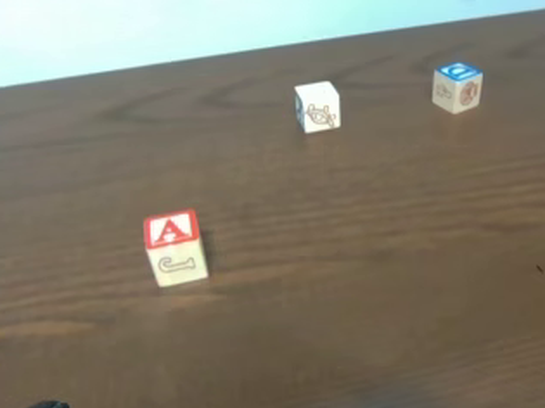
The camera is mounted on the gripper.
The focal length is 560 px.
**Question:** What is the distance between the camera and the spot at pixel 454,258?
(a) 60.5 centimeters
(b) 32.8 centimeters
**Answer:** b

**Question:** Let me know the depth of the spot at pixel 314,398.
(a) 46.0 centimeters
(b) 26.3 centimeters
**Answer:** b

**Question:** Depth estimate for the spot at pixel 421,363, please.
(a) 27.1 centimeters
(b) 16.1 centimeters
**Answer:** a

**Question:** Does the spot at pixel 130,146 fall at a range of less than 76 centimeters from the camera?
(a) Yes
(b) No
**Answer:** a

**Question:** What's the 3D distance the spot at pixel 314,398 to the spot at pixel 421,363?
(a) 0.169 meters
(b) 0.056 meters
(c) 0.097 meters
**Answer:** b

